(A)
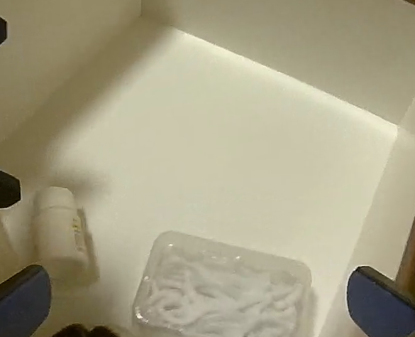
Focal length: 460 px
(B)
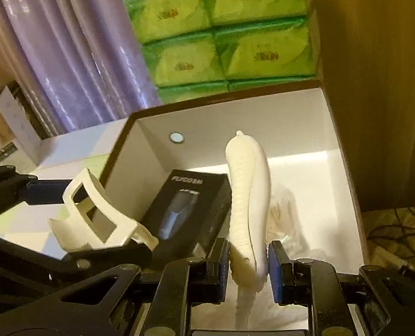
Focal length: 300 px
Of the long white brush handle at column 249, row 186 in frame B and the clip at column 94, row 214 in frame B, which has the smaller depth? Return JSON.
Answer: {"answer": "long white brush handle"}
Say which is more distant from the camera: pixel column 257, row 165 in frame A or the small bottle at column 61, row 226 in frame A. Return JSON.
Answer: {"answer": "pixel column 257, row 165 in frame A"}
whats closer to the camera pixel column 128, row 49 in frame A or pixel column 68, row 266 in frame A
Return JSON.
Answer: {"answer": "pixel column 68, row 266 in frame A"}
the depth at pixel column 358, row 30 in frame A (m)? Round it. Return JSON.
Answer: {"answer_m": 0.31}
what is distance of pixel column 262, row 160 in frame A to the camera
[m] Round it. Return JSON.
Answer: {"answer_m": 0.32}
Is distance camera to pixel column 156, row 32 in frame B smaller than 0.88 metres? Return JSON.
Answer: {"answer": true}
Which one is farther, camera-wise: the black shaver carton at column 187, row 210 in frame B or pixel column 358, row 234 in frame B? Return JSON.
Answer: {"answer": "black shaver carton at column 187, row 210 in frame B"}
